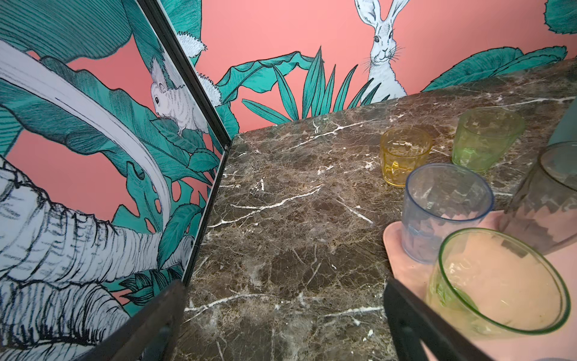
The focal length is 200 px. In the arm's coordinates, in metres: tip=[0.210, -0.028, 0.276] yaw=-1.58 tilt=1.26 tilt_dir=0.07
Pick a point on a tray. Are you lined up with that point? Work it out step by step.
Tray: pixel (493, 347)
Going straight down, the gripper lands at: (328, 358)
Offset right in the picture: about 0.199 m
Offset up in the picture: about 0.003 m
Picture right, in the arm's axes = (cos(yaw), sin(yaw)) = (cos(-1.58), sin(-1.58)) = (-0.009, -1.000)
Picture up, in the arm's axes = (-sin(yaw), cos(yaw)) = (1.000, -0.009)
Move = offset right * picture right + offset up * picture up = 0.199 * (-0.009, -1.000) + 0.003 * (1.000, -0.009) = (0.001, -0.199) m
Goal = tip + move = (0.210, -0.028) + (0.001, -0.199) = (0.211, -0.227) m
Length of the move = sqrt(0.001^2 + (-0.199)^2) = 0.199 m
Lined up (within 0.02 m)? 0.199 >= 0.02, so no
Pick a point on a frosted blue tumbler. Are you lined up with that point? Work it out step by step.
Frosted blue tumbler: pixel (453, 184)
Going straight down, the gripper lands at: (328, 358)
Offset right in the picture: about 0.195 m
Offset up in the picture: about 0.142 m
Picture right, in the arm's axes = (cos(yaw), sin(yaw)) = (cos(-1.58), sin(-1.58)) = (-0.009, -1.000)
Picture up, in the arm's axes = (-sin(yaw), cos(yaw)) = (1.000, -0.009)
Move = offset right * picture right + offset up * picture up = 0.195 * (-0.009, -1.000) + 0.142 * (1.000, -0.009) = (0.140, -0.196) m
Goal = tip + move = (0.210, -0.028) + (0.140, -0.196) = (0.350, -0.224) m
Length of the move = sqrt(0.140^2 + (-0.196)^2) = 0.241 m
Lined up (within 0.02 m)? 0.241 >= 0.02, so no
